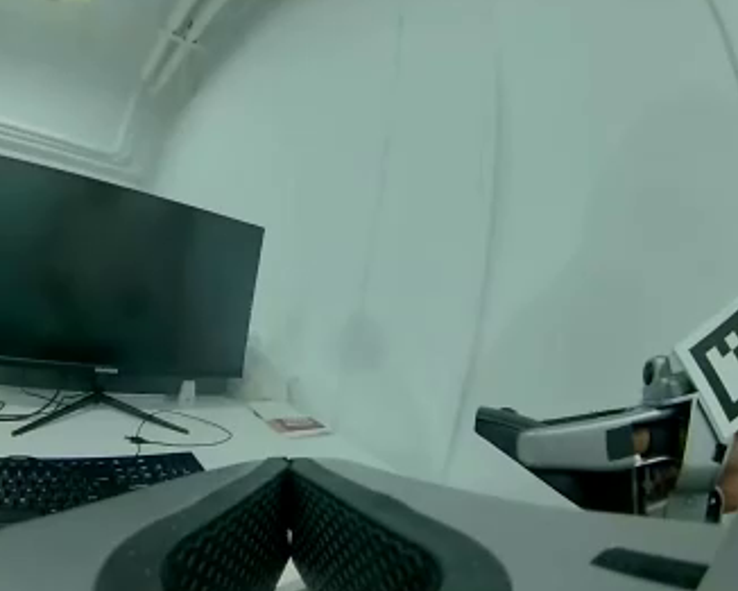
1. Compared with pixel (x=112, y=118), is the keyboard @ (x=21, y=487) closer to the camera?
yes
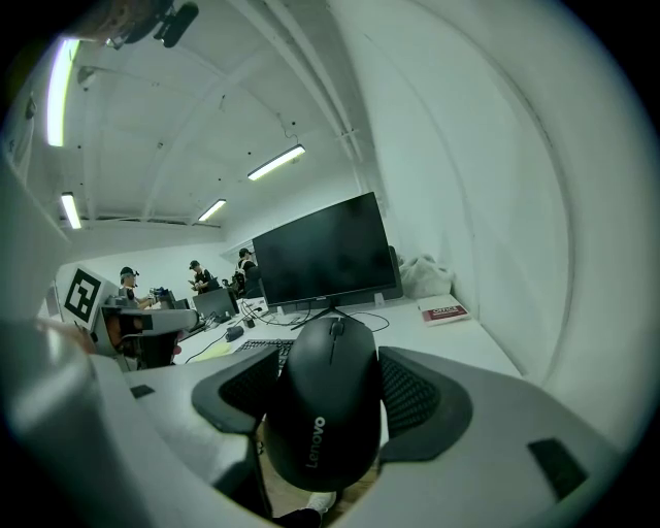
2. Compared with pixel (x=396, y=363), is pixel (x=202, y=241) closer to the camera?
no
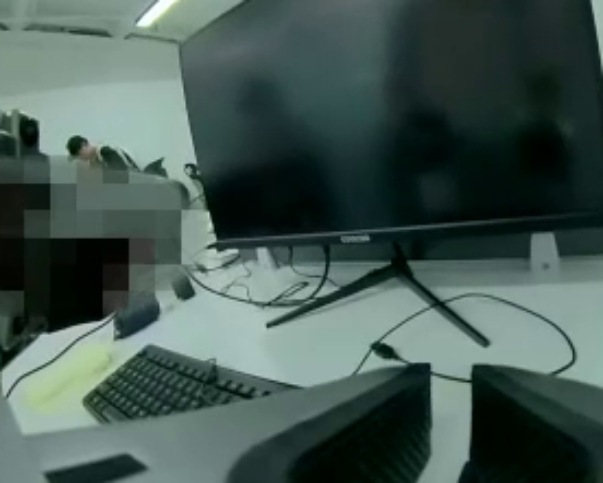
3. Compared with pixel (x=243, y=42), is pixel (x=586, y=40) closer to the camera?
yes
